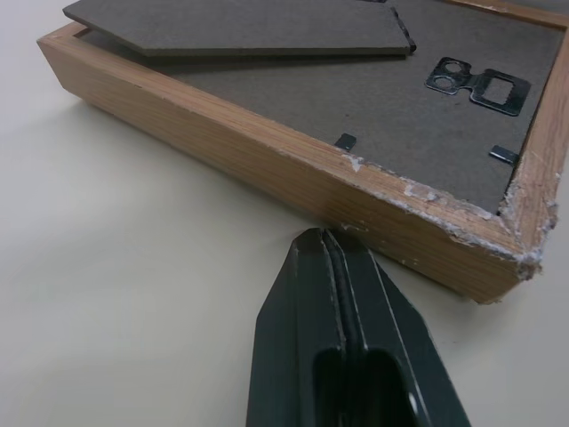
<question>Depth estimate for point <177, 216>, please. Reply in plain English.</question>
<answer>Somewhere near 0.114 m.</answer>
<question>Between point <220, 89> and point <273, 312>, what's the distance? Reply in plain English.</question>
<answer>Approximately 0.077 m.</answer>
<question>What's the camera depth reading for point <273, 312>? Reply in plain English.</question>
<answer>Somewhere near 0.066 m.</answer>
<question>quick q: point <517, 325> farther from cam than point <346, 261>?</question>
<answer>yes</answer>
